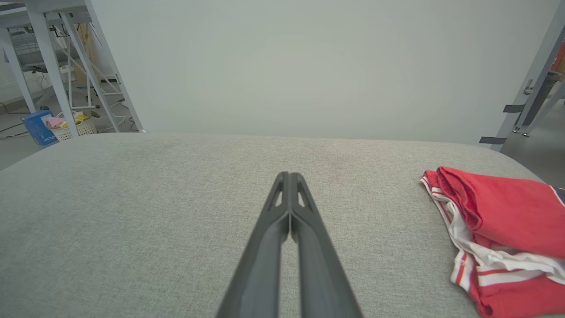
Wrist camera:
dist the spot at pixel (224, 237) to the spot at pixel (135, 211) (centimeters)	14.1
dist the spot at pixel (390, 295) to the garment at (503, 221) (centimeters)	14.2
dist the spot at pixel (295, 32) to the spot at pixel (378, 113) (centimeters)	31.2
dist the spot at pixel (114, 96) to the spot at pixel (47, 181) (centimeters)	254.6
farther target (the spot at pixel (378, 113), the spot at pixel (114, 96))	spot at pixel (114, 96)
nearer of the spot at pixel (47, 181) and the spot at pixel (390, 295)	spot at pixel (390, 295)
